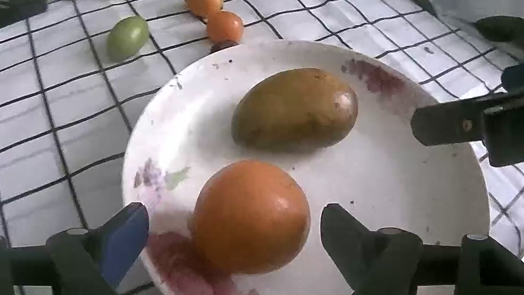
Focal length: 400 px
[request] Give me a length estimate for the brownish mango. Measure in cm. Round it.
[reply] 7 centimeters end to end.
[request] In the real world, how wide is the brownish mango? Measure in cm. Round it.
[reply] About 5 centimeters, judging by the image.
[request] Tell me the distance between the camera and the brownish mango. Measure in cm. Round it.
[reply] Somewhere near 21 centimeters.
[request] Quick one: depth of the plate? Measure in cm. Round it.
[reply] 22 centimeters.
